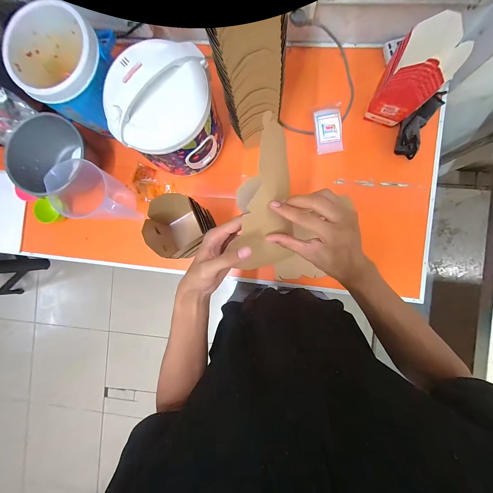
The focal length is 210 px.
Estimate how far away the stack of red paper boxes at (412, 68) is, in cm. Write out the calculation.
Edge pixels: (460, 13), (377, 122)
True size ≈ 33.2 cm
Size in the image = √((460 − 377)² + (122 − 13)²) = 137 px
Distance = focal length × true size ÷ size in the image = 210 × 33.2 ÷ 137 = 50.9 cm
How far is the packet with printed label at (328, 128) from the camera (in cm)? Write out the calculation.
Edge pixels: (326, 109), (330, 153)
True size ≈ 13.3 cm
Size in the image = √((330 − 326)² + (153 − 109)²) = 44 px
Distance = focal length × true size ÷ size in the image = 210 × 13.3 ÷ 44 = 63.5 cm
